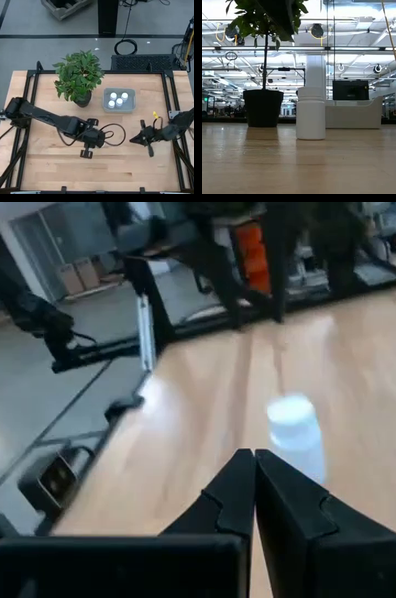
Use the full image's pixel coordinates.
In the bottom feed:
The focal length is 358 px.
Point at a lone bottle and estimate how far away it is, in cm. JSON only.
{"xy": [294, 433], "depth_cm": 26.5}
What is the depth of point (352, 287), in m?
0.621
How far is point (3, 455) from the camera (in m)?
2.327
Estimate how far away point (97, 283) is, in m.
4.528
